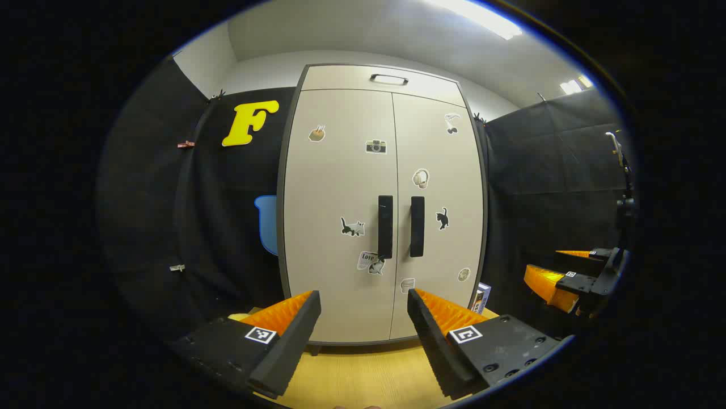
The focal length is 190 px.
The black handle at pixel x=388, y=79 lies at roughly 0.41 metres from the camera.
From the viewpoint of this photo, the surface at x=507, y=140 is 0.59 metres away.
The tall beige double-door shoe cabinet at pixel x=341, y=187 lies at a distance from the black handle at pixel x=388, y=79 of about 0.40 metres.
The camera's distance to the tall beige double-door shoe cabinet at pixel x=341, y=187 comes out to 0.39 metres.
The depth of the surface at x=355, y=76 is 0.40 metres.
